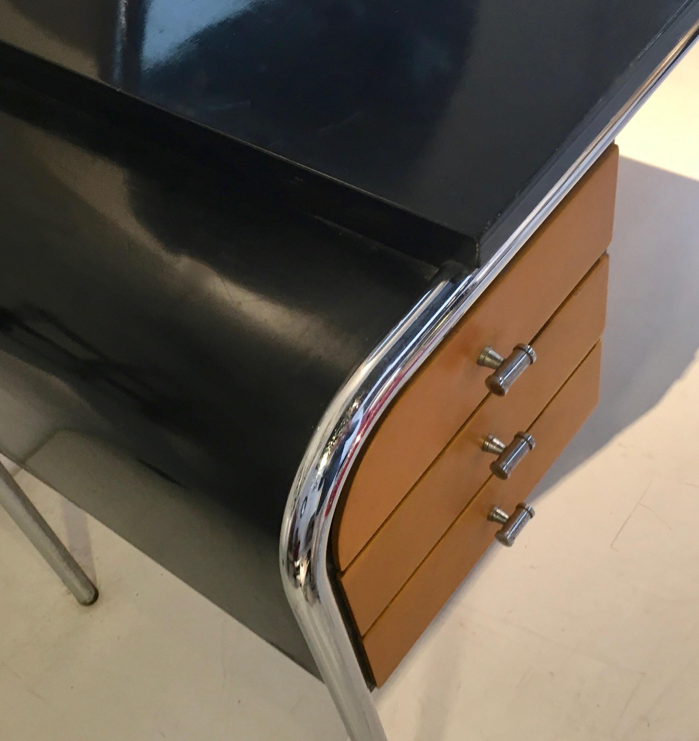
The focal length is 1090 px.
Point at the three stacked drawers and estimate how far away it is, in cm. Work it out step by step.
Position in the image: (459, 413)
Opposite edges: (359, 635), (614, 150)
Size in the image = sqrt((614 - 359)^2 + (635 - 150)^2) = 548 px
True size: about 46.0 cm
Depth = focal length * true size / size in the image = 1090 * 46.0 / 548 = 91.5 cm
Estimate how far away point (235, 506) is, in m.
0.725
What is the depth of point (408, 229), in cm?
72.6
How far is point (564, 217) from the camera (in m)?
0.874
